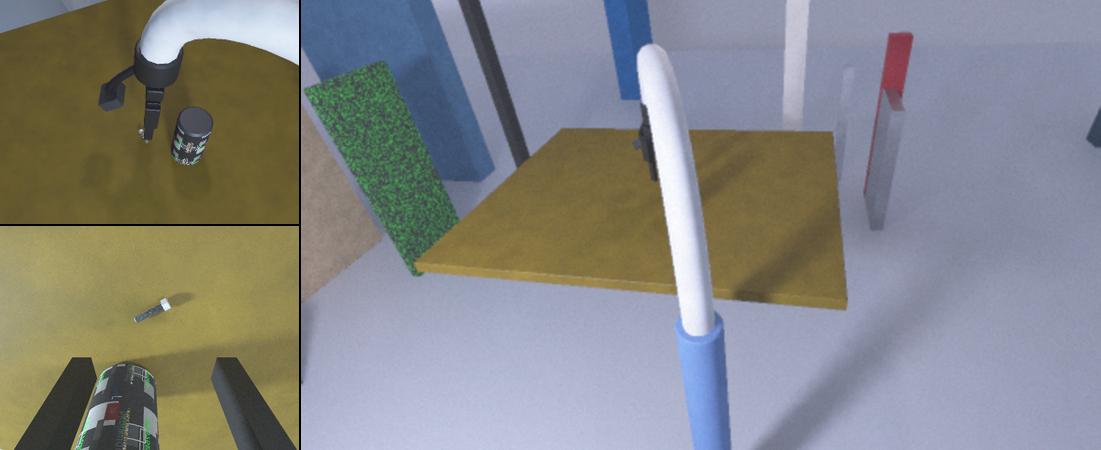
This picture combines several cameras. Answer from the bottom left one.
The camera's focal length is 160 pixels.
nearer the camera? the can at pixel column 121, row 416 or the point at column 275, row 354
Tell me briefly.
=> The can at pixel column 121, row 416 is closest.
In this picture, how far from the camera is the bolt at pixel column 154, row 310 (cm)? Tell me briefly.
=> The camera is 13.5cm from the bolt at pixel column 154, row 310.
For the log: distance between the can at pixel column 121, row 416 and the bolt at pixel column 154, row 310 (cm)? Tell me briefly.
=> It's about 8.6cm.
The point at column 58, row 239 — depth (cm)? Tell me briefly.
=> Around 11.4cm.
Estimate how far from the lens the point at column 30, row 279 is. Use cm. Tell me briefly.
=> It's 12.8cm away.
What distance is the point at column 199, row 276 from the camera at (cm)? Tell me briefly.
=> Around 12.8cm.
